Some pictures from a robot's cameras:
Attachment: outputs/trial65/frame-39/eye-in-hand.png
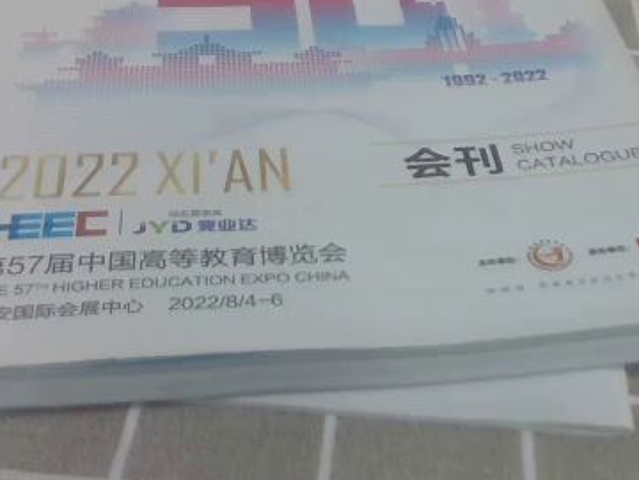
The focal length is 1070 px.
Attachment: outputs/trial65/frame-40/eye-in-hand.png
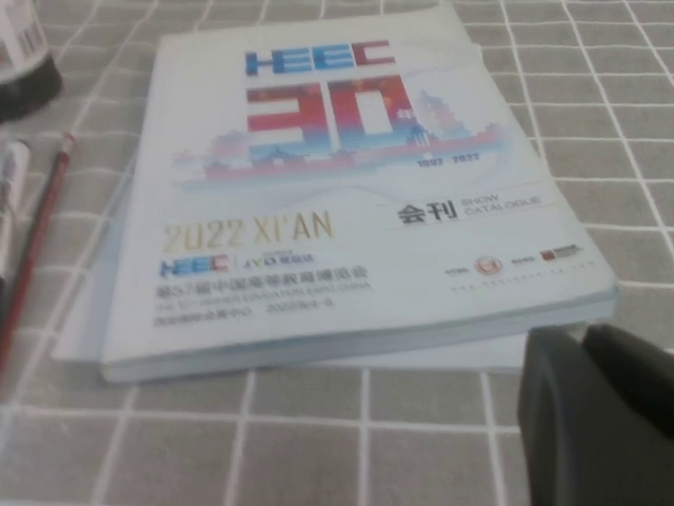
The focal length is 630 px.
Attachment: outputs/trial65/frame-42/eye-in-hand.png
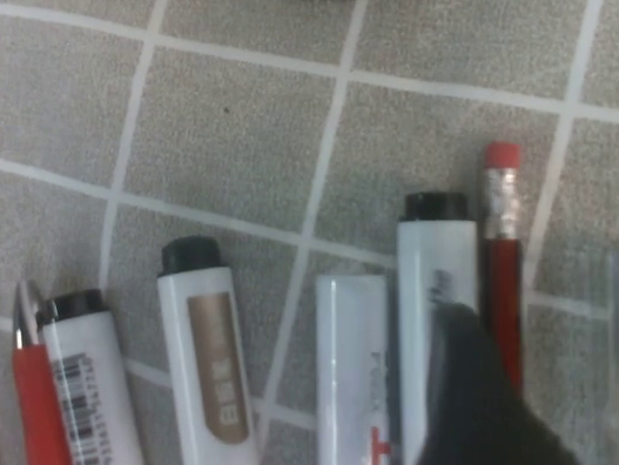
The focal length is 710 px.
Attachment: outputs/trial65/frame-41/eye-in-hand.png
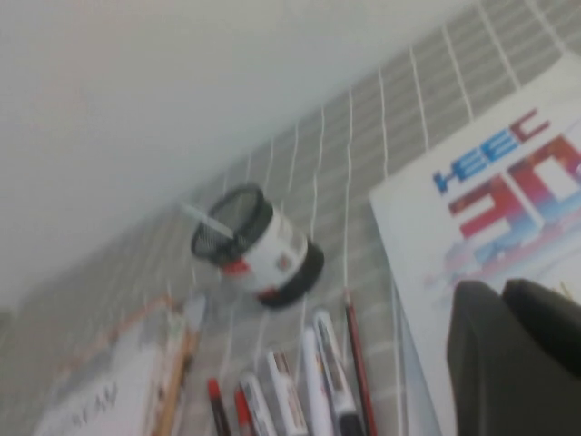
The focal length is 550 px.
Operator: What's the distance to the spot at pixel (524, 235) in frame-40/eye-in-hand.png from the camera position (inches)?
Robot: roughly 11.4in
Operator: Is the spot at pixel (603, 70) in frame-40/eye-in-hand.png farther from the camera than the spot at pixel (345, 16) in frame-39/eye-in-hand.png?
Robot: yes
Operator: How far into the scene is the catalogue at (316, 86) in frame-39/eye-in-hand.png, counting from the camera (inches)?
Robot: roughly 13.0in
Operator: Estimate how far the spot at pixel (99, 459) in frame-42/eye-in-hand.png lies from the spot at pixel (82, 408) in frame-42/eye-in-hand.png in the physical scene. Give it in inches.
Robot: roughly 0.5in
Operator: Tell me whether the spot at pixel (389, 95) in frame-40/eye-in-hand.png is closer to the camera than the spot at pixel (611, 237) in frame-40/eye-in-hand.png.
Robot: no
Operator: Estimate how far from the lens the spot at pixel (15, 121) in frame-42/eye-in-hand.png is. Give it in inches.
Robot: roughly 7.2in
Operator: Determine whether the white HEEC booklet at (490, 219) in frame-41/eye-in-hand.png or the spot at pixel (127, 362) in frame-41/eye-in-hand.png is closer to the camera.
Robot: the white HEEC booklet at (490, 219) in frame-41/eye-in-hand.png
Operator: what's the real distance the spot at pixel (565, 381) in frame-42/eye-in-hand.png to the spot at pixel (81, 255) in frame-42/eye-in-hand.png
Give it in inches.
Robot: roughly 5.0in
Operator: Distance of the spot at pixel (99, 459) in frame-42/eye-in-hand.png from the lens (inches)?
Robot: roughly 6.3in
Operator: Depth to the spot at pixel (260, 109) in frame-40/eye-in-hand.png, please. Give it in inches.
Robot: roughly 15.0in
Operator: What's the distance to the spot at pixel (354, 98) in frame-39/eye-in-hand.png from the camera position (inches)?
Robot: roughly 12.9in
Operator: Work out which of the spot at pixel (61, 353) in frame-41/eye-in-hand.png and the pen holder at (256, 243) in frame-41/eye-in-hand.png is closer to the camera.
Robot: the pen holder at (256, 243) in frame-41/eye-in-hand.png
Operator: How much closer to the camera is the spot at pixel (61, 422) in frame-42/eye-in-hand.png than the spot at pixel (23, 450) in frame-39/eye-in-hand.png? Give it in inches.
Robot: 3.4in
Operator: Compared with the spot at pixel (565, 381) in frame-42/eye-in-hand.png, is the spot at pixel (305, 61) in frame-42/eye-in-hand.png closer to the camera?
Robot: no
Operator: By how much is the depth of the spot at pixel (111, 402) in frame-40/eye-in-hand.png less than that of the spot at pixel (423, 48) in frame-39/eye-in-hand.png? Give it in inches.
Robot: 3.4in
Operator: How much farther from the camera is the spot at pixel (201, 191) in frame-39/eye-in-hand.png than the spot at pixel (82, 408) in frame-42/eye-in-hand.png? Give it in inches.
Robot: 5.3in
